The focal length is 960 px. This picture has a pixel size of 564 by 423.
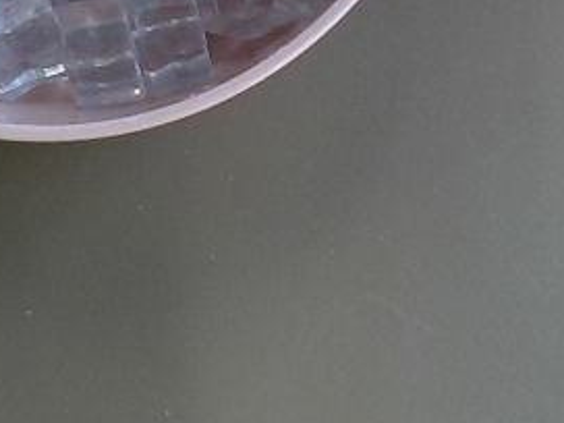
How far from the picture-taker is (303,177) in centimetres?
32.1

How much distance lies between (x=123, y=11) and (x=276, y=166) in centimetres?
7.6

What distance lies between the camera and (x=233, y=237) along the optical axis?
32.0 cm

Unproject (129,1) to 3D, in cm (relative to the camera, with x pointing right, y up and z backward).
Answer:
(-4.3, 5.9, -27.4)

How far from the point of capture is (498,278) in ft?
1.050

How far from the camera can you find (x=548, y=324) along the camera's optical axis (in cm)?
32.0

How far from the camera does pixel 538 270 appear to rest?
320 mm

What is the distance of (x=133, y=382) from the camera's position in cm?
31.9

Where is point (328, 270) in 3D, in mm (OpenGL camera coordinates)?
(15, -20, -320)

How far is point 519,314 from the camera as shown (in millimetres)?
320

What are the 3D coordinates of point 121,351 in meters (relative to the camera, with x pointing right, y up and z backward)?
(-0.054, -0.047, -0.319)

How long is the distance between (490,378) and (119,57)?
0.521 ft

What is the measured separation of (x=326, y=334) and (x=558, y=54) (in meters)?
0.119

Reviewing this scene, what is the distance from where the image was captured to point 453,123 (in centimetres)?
32.1

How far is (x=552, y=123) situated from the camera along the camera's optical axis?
1.055 feet
